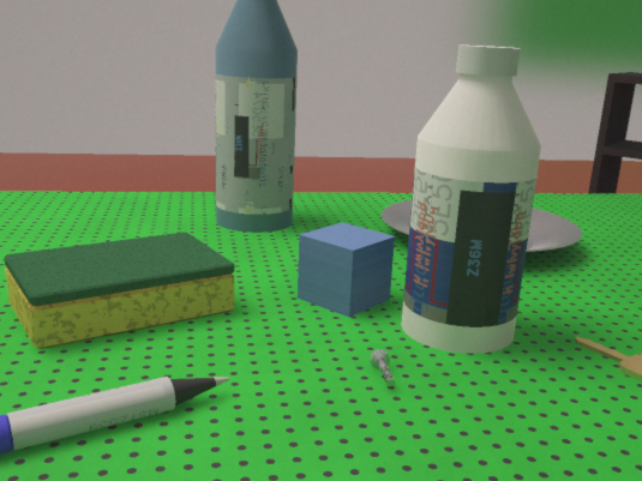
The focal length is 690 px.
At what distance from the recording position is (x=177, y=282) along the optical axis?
374mm

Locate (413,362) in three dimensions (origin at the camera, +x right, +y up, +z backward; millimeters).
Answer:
(47, -62, -347)

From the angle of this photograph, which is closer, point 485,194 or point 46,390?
point 46,390

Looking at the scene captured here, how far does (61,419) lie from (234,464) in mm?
69

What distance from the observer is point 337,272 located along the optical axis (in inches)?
15.67

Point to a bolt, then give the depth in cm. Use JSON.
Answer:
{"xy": [382, 364], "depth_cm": 33.1}

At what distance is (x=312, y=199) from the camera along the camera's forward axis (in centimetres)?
66.8

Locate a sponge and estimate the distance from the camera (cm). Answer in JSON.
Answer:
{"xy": [117, 287], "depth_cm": 35.6}

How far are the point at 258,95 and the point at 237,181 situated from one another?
0.226 feet

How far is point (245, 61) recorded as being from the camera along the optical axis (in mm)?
516

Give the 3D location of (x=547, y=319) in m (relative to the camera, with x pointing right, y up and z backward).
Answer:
(0.135, -0.047, -0.408)

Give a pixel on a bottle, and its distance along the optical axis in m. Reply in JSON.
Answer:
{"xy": [256, 110], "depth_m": 0.526}

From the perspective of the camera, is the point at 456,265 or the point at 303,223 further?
the point at 303,223

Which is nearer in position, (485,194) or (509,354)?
(485,194)

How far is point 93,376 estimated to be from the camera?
12.65 inches

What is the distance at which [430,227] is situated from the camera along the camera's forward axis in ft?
1.155

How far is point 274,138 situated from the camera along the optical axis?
0.537 metres

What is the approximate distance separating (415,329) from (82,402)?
177 mm

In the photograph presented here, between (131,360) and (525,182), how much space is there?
21.1cm

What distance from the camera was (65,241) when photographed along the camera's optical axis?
1.677 ft
